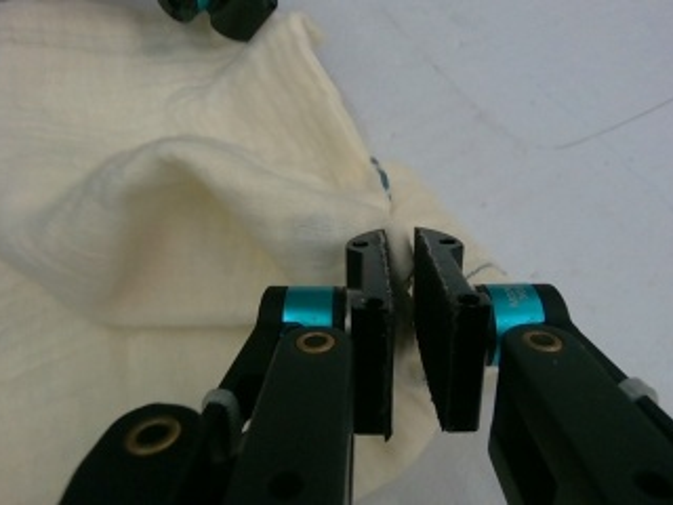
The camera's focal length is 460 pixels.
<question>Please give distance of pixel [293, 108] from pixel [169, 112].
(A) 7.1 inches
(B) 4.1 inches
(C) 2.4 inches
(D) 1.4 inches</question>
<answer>C</answer>
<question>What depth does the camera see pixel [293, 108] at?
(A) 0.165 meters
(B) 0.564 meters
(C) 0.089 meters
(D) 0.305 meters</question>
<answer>A</answer>
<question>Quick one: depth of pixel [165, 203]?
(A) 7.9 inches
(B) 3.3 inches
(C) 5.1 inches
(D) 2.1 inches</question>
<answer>C</answer>
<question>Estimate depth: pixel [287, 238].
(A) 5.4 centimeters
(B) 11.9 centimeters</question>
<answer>B</answer>
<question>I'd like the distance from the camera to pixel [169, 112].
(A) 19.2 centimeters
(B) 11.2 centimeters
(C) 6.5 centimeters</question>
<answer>A</answer>
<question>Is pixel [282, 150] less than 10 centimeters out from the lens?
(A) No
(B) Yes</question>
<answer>A</answer>
